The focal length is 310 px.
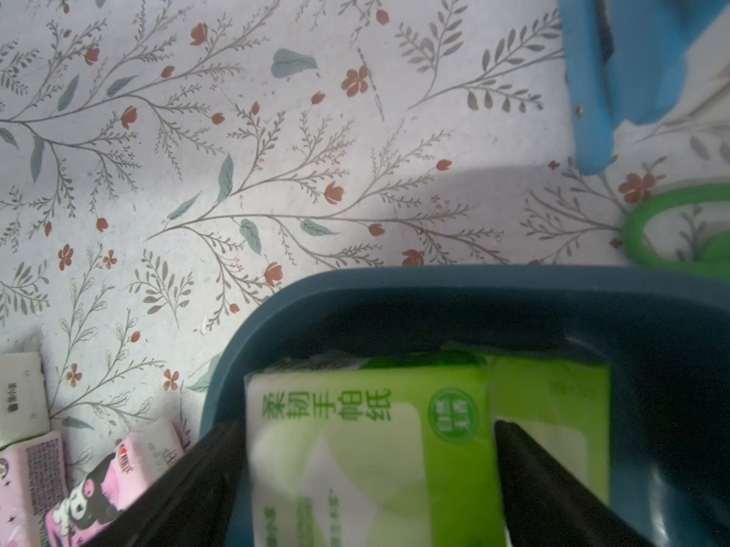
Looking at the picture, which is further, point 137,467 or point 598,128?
point 137,467

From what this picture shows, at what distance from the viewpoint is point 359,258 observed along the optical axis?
0.518ft

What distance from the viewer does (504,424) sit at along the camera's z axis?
9.1cm

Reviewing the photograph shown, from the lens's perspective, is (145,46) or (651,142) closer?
(651,142)

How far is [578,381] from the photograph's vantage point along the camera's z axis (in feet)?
0.32

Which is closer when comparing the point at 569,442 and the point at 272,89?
the point at 569,442

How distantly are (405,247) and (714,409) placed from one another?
0.11m

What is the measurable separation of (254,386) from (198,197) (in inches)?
5.58

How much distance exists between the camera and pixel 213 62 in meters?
0.20

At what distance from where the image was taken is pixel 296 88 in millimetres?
180

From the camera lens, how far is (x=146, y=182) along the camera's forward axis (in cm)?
20.6

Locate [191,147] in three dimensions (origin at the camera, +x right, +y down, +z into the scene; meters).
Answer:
(-0.113, -0.077, 0.198)

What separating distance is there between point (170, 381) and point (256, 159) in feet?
0.44

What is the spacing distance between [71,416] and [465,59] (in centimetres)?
31.4

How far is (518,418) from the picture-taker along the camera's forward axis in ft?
0.32

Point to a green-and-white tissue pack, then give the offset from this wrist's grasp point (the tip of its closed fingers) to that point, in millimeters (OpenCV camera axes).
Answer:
(344, 473), offset (-6, 3, -10)

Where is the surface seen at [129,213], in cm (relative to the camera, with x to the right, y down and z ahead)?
(-16.0, -3.8, 20.8)

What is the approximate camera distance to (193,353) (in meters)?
0.18
